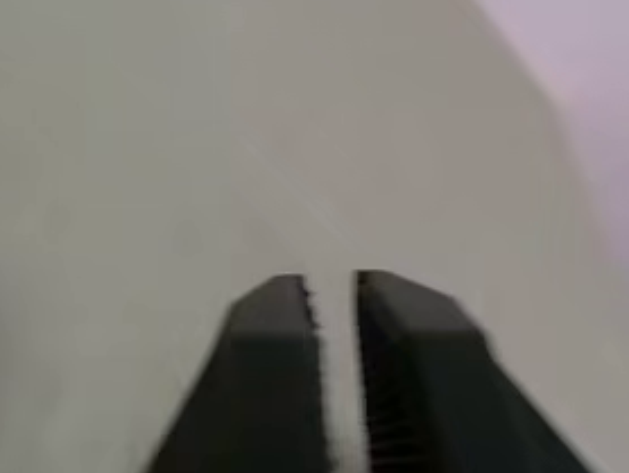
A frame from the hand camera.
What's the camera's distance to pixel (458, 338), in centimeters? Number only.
8.1
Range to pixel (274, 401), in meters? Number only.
0.073
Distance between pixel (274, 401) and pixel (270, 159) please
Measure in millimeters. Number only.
209
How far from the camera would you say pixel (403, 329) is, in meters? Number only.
0.081
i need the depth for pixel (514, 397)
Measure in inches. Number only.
3.1
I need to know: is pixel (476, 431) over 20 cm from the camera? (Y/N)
N
